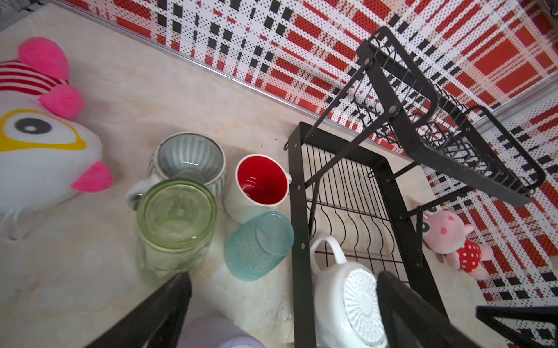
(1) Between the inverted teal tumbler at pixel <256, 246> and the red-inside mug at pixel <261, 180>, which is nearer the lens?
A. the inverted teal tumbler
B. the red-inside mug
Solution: A
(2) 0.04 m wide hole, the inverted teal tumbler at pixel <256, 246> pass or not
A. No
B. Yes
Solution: A
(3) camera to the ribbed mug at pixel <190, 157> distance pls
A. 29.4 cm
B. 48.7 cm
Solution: A
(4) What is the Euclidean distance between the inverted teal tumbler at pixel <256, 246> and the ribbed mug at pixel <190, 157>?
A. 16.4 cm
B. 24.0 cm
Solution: A
